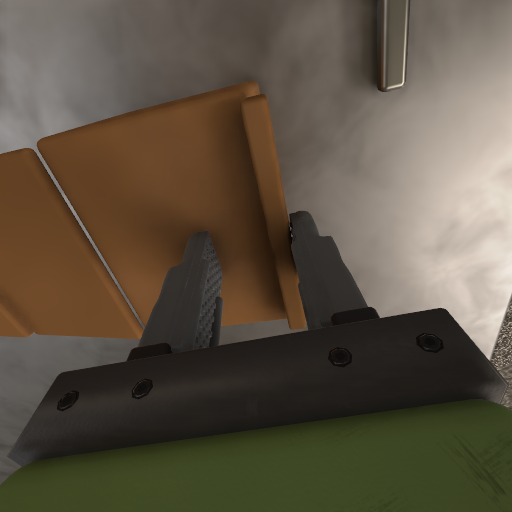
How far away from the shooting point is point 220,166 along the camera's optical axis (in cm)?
13.0

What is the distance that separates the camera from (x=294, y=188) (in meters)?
0.236

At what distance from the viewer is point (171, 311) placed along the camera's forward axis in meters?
0.098

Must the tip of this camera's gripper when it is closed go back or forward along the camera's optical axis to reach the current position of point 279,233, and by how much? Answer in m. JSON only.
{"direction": "back", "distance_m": 0.020}

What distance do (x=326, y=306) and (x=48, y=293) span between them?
184 millimetres

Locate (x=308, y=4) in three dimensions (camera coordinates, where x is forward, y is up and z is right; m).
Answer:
(0.173, 0.152, 0.032)

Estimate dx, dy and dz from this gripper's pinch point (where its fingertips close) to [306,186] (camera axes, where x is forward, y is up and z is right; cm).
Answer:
(8.2, 5.1, 4.2)

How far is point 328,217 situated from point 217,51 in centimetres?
14.7

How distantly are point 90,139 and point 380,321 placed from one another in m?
0.136

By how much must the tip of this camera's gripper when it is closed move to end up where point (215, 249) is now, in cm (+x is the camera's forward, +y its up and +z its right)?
(0.1, -0.3, -2.1)

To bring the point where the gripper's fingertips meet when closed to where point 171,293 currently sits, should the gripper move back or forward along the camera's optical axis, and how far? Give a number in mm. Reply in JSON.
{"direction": "back", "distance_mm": 46}

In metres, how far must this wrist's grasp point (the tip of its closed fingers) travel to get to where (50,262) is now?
0.119

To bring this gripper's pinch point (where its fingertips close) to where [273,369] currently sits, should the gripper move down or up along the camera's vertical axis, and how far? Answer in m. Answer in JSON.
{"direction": "down", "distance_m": 0.030}

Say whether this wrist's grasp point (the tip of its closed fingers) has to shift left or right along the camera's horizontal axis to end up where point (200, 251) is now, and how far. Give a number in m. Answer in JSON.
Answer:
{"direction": "left", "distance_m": 0.024}

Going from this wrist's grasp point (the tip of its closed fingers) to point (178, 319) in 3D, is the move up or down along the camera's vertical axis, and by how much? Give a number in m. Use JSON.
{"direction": "down", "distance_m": 0.027}

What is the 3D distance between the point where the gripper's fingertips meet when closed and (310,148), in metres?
0.109

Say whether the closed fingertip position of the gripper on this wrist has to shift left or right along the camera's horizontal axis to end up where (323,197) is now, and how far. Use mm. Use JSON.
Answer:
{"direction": "right", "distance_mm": 57}

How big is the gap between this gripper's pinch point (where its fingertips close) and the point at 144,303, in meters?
0.082

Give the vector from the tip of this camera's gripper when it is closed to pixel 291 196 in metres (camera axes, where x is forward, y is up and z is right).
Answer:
(0.087, 0.044, 0.031)

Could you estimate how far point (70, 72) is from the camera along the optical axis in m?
0.200
